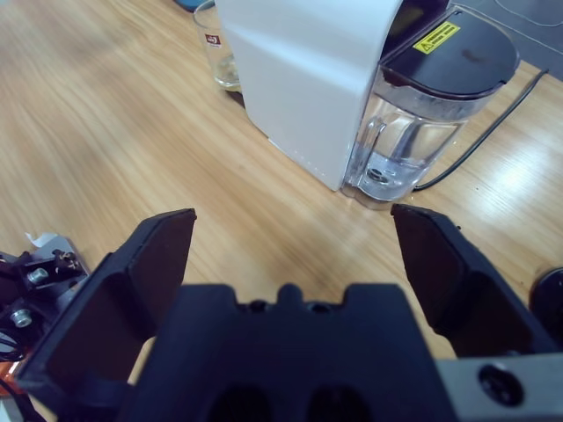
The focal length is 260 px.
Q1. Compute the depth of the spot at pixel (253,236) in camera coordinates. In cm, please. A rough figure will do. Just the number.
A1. 30

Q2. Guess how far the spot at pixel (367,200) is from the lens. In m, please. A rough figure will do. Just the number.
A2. 0.31

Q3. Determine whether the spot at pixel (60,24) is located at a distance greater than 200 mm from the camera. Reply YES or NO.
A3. YES

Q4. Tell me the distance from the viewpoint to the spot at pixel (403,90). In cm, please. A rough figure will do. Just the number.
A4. 18

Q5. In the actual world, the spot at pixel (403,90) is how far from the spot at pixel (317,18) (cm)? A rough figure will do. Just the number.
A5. 8

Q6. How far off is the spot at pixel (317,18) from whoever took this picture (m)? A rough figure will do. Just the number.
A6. 0.18

